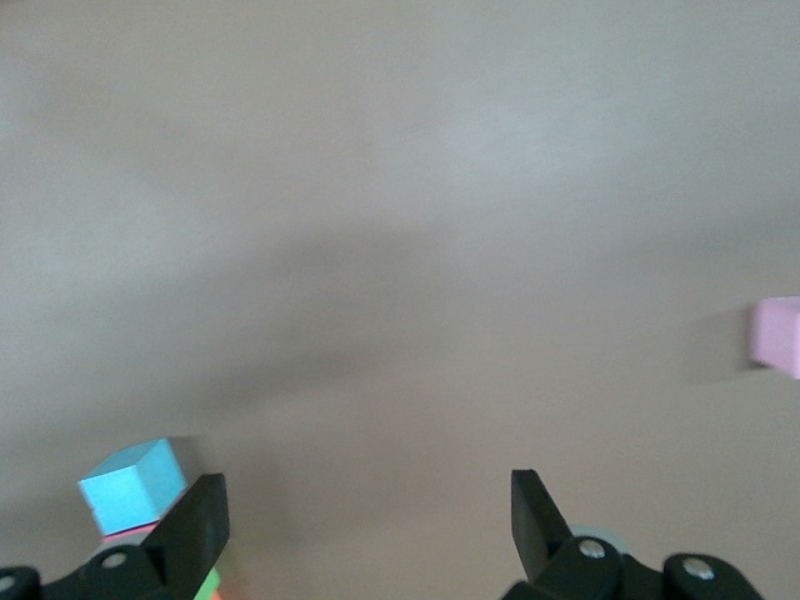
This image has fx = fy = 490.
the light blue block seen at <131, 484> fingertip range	40 cm
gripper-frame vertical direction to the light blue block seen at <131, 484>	down
